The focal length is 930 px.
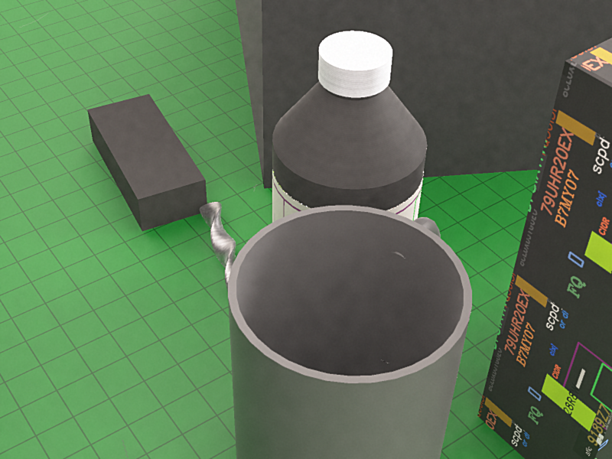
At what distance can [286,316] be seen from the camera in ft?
1.314

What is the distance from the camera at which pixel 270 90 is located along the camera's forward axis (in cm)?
49.9

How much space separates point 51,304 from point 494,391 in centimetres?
22.6

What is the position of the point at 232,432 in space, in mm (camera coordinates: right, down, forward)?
(-33, 92, 420)

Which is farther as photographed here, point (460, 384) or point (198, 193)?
point (198, 193)

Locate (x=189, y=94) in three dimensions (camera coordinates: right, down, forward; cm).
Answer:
(-7.8, -9.0, 61.5)

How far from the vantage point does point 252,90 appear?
0.580m

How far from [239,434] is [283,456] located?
34mm

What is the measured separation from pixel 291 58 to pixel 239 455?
0.211 m

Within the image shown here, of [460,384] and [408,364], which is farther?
[460,384]

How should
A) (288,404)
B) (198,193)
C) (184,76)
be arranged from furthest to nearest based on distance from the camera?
(184,76) > (198,193) > (288,404)

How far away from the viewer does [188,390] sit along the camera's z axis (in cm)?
43.7

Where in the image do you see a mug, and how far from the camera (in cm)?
(346, 323), 41.5 cm

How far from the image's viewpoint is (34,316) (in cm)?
46.8

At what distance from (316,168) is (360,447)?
11.9cm

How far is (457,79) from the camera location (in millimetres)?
510

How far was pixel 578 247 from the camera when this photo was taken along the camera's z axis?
0.329 meters

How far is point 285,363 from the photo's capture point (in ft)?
1.020
